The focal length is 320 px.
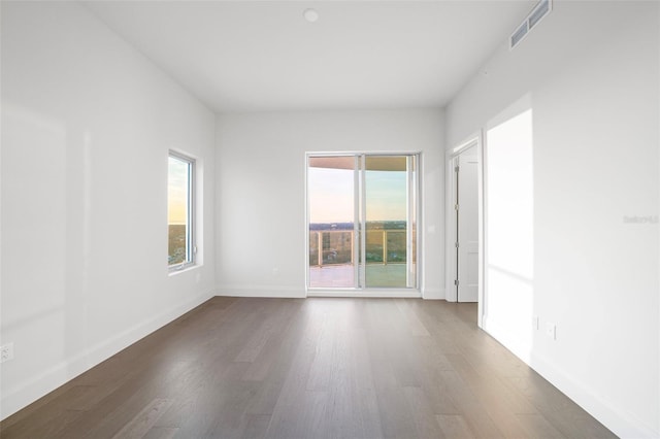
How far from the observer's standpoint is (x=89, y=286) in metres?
2.64

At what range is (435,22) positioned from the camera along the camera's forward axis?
279cm

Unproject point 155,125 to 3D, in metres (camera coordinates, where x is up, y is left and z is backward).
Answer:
(1.05, 1.95, -3.59)

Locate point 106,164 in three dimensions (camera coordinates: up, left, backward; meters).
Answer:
(0.48, 1.96, -2.84)

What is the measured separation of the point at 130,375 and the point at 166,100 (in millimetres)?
2958

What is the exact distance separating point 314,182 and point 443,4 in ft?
10.7

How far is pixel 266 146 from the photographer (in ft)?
17.2

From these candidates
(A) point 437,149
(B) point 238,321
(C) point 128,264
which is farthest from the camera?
(A) point 437,149

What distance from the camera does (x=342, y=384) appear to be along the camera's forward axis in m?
2.39

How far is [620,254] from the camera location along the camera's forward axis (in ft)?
6.03

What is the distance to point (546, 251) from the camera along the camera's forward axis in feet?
8.18

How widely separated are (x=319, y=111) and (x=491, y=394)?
4331 millimetres

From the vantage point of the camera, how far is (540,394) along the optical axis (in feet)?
7.41

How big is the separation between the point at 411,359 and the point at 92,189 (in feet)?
10.1

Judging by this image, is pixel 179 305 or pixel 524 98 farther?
pixel 179 305

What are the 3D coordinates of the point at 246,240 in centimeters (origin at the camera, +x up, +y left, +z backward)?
(-34, 135, -523)

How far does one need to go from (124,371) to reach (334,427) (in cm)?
183

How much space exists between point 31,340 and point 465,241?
4.84 meters

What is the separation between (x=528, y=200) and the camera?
9.01 feet

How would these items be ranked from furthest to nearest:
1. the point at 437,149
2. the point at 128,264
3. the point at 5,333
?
1. the point at 437,149
2. the point at 128,264
3. the point at 5,333

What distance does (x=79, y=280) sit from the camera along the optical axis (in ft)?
8.38

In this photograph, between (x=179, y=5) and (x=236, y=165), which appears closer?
(x=179, y=5)
